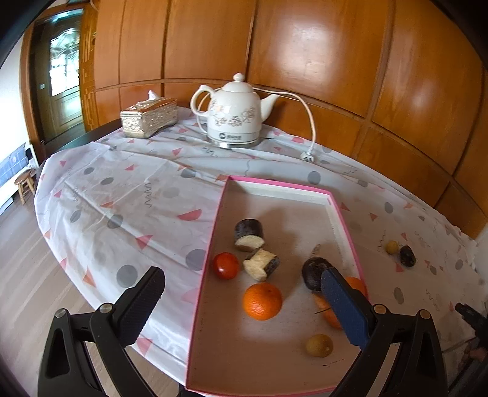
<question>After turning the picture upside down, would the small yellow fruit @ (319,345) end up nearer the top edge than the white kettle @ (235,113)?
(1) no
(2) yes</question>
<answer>(2) yes</answer>
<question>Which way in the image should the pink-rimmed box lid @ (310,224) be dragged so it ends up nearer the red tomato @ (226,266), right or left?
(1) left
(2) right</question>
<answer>(1) left</answer>
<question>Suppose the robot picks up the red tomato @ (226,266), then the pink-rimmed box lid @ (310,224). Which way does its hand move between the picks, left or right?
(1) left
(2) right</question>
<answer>(2) right</answer>
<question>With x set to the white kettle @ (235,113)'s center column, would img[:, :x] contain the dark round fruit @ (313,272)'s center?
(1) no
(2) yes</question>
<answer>(1) no</answer>
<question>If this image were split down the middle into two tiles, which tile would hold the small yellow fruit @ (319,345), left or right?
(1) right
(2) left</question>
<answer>(1) right</answer>
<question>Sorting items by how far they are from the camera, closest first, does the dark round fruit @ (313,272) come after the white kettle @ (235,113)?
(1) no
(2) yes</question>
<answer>(1) no</answer>
